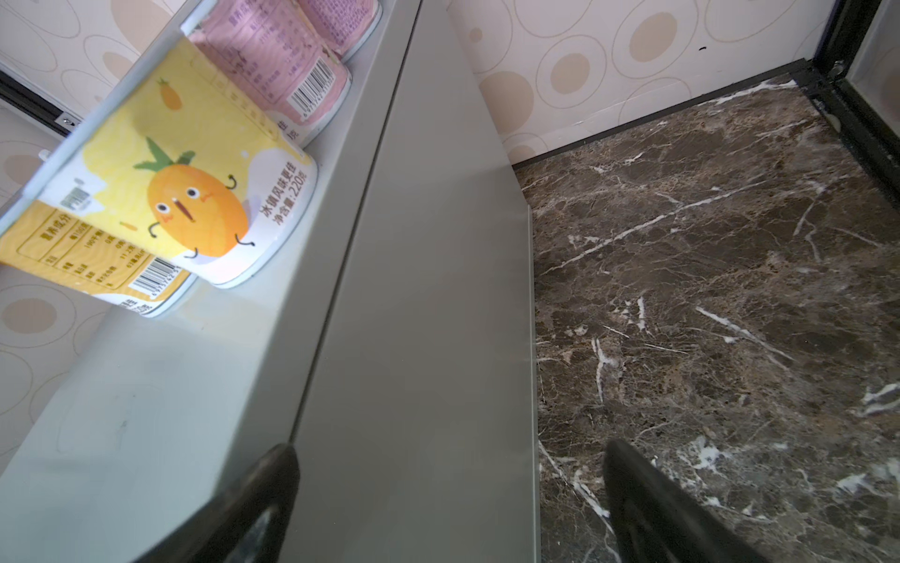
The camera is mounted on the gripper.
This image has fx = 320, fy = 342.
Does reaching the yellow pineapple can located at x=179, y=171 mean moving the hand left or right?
Looks like left.

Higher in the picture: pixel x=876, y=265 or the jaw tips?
In the picture, pixel x=876, y=265 appears higher than the jaw tips.

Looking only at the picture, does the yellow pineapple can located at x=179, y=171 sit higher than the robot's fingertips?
Yes.

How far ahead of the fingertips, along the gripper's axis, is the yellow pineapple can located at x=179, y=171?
2.0 in more.

